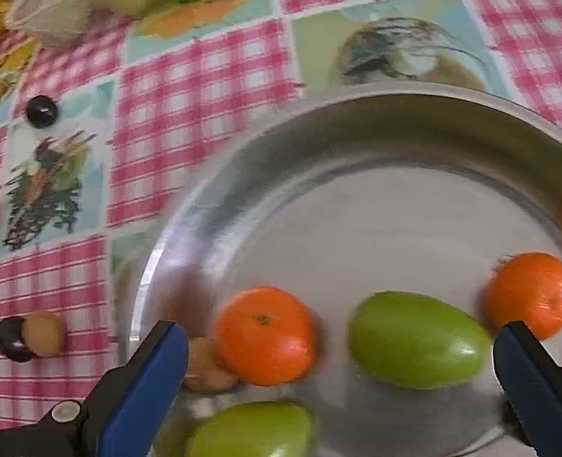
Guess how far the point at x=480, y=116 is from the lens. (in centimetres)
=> about 17 centimetres
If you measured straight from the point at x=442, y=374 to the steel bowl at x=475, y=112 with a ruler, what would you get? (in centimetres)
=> about 11 centimetres
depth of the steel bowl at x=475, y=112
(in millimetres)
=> about 166 millimetres
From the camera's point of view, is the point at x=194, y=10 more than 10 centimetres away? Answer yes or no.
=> yes
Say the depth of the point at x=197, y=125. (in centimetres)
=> about 24 centimetres
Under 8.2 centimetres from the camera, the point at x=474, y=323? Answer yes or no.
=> no
